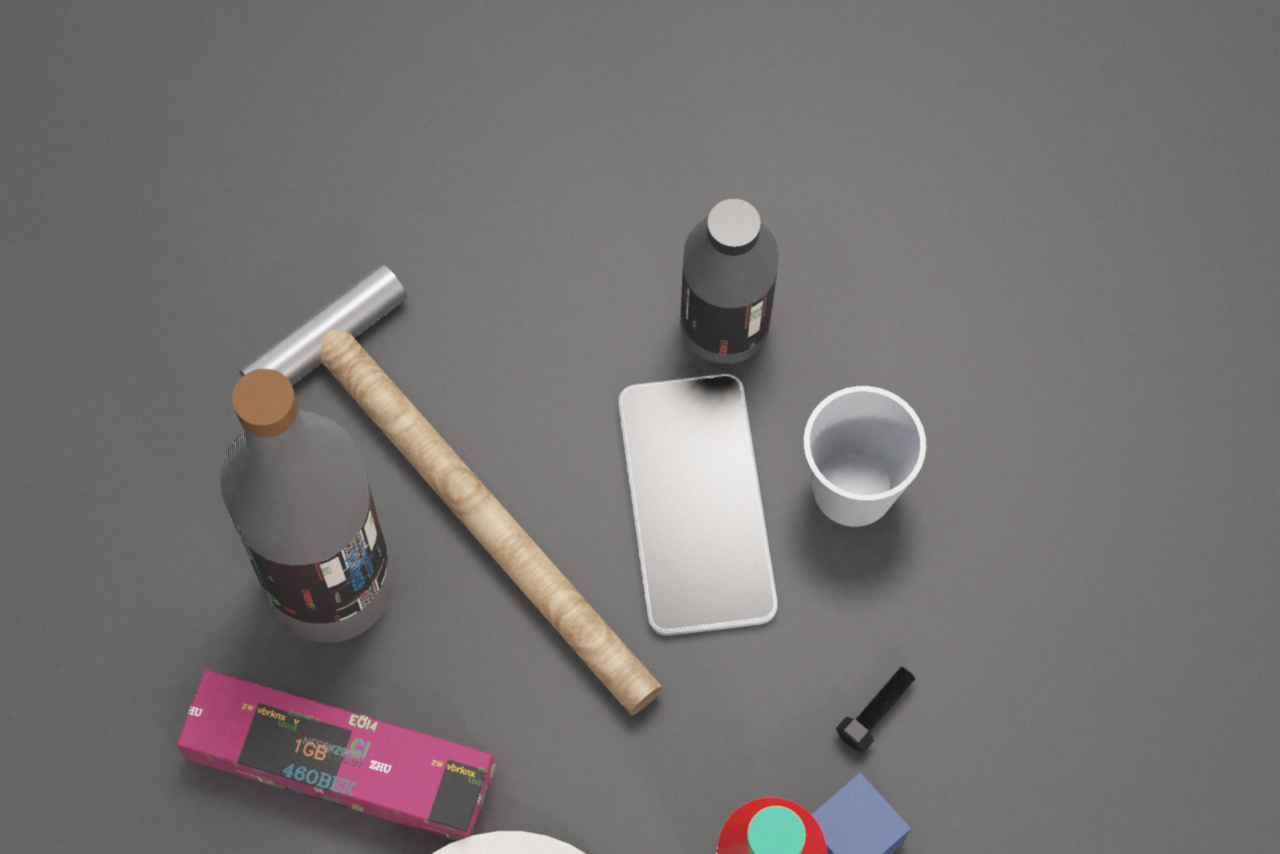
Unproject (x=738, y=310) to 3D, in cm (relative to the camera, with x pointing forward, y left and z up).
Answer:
(150.6, -5.8, 6.9)

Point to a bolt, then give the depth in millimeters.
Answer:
(874, 712), 1488 millimeters

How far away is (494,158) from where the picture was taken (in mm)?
1632

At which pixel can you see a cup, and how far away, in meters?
[862,453], 1.557 meters

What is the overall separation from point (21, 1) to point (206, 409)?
0.32m

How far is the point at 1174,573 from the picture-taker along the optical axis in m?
1.53

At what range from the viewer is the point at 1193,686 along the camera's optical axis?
1.51 metres

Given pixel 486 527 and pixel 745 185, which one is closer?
pixel 486 527

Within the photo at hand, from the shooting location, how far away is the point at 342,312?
1.56m

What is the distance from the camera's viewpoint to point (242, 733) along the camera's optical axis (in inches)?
57.48

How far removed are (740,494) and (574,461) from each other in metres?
0.10

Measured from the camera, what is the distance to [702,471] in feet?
5.08

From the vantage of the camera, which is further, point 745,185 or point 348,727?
point 745,185

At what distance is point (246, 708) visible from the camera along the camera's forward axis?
146.5 cm

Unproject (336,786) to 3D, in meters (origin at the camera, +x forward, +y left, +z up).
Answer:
(1.449, 0.172, -0.204)

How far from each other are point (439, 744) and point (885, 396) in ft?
1.07

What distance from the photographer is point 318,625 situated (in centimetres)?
148.3

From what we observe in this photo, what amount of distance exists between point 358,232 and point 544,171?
4.91 inches
